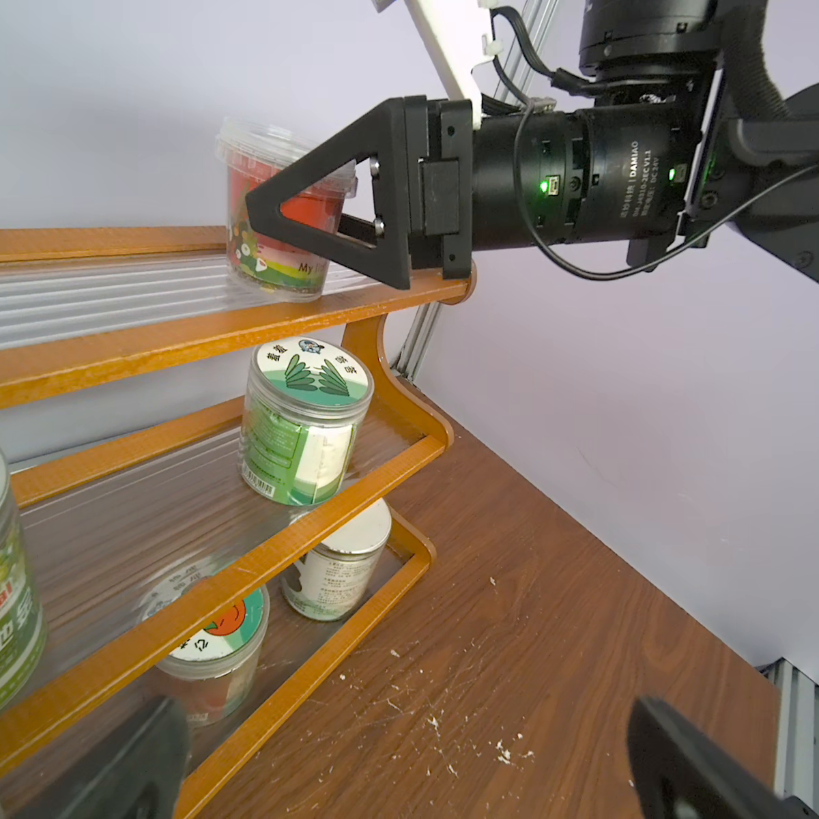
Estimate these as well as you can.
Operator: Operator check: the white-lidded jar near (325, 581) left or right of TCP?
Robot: Left
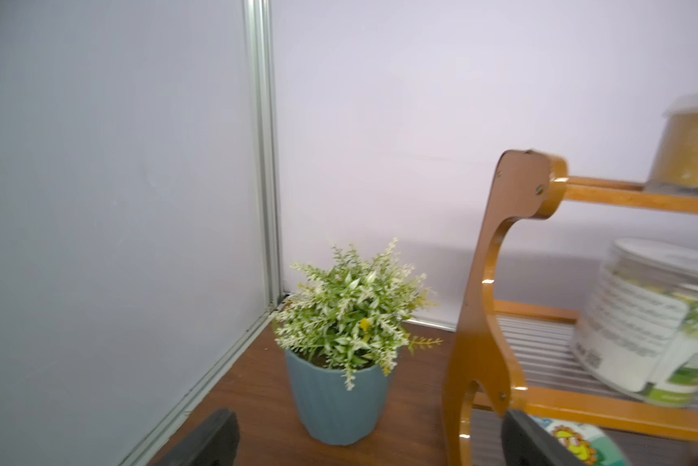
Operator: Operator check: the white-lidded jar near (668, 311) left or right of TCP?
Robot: Right
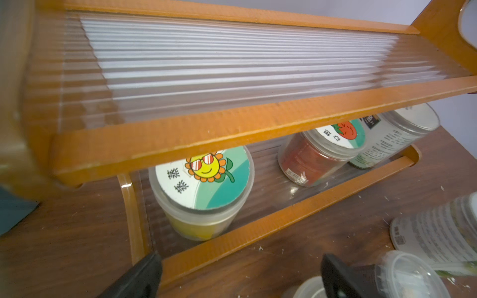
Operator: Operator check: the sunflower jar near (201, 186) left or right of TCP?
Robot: Left
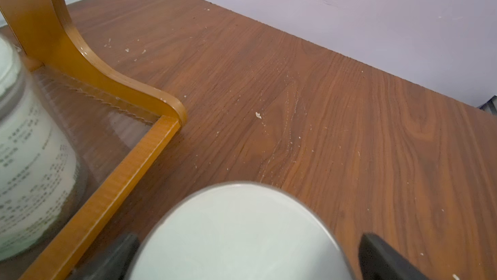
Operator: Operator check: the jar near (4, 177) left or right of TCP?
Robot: Left
